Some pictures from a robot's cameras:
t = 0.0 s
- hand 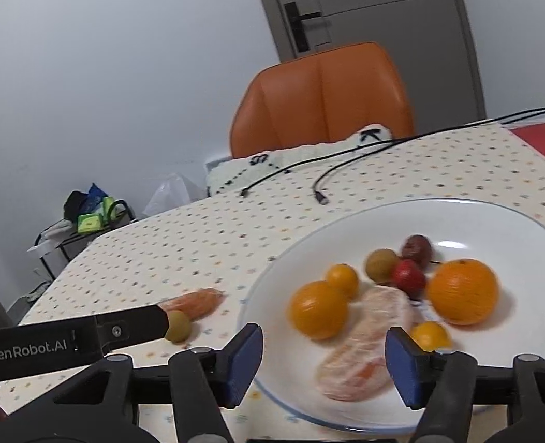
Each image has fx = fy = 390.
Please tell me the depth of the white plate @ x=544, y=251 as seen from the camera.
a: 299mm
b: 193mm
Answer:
b
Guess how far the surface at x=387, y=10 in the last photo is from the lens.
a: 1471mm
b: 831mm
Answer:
a
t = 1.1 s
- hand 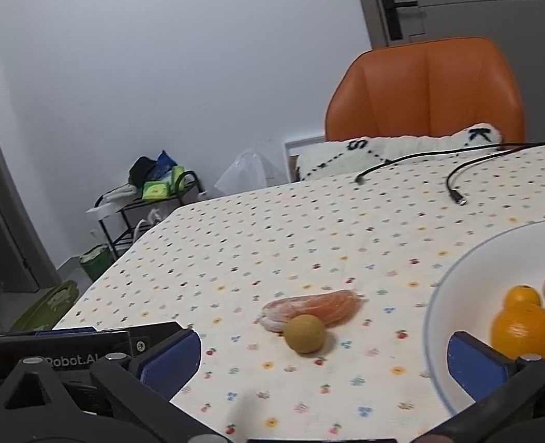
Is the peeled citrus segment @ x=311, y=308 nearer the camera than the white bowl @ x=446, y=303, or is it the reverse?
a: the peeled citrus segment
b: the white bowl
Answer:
b
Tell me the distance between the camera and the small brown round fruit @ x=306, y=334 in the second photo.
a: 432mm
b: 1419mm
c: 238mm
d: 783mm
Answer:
c
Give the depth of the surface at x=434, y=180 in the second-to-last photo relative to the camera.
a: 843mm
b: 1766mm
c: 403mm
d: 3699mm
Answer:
c
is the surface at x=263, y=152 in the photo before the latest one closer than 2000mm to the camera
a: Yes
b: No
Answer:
a
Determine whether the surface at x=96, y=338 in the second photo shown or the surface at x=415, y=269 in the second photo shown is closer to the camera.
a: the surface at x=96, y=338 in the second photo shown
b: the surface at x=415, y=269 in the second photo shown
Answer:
a
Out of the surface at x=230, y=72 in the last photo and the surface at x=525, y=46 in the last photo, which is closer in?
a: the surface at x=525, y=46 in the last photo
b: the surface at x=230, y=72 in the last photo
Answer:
a
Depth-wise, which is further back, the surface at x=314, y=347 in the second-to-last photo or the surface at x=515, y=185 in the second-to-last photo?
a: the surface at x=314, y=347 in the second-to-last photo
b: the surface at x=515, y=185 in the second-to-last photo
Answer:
b
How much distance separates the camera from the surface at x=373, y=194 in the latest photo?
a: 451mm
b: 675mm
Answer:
a
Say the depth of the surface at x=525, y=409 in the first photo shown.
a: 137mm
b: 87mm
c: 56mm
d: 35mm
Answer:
c
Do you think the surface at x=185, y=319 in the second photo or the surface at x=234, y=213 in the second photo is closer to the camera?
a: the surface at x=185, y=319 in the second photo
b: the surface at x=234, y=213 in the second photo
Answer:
a
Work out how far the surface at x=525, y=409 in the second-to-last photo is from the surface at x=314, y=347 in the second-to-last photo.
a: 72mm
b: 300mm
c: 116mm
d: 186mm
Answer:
d
